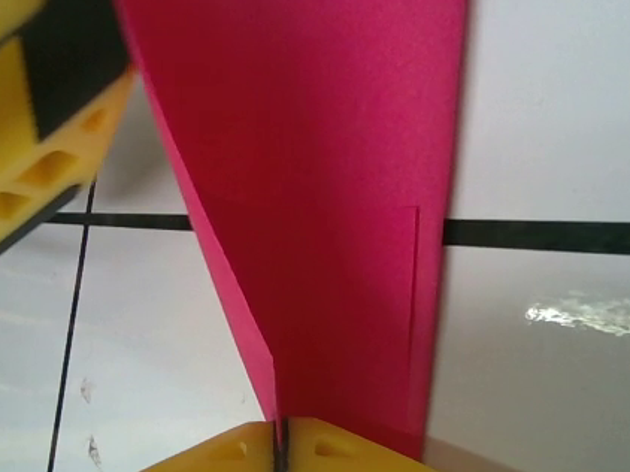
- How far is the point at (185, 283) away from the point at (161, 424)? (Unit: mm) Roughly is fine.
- Roughly 34 mm.
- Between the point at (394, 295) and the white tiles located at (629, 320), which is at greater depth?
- The point at (394, 295).
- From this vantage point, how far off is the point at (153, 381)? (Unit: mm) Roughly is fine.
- Roughly 142 mm.
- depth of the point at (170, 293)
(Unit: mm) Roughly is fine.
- Roughly 142 mm.
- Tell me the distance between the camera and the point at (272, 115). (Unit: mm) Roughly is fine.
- Roughly 120 mm.
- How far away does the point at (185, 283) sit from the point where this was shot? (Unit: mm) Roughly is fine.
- Roughly 138 mm.
